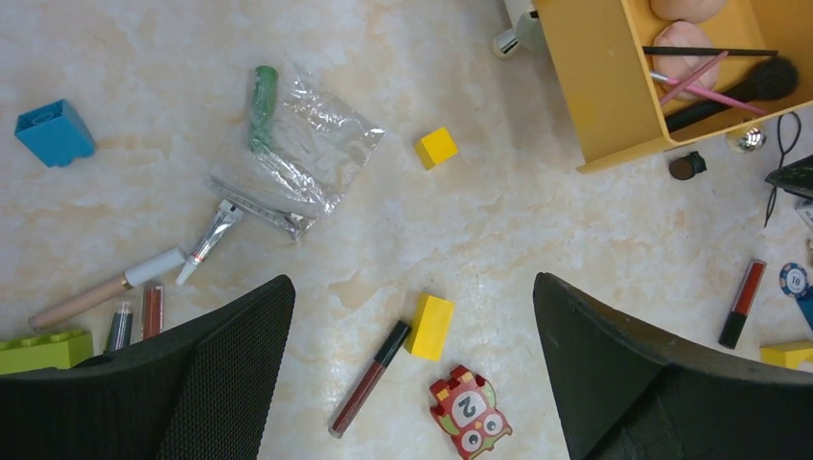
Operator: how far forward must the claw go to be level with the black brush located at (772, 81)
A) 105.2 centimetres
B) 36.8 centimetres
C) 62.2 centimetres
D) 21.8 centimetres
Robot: D)
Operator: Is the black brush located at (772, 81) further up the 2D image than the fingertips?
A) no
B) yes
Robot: B)
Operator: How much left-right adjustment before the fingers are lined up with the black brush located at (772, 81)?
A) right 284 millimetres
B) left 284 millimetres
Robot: A)
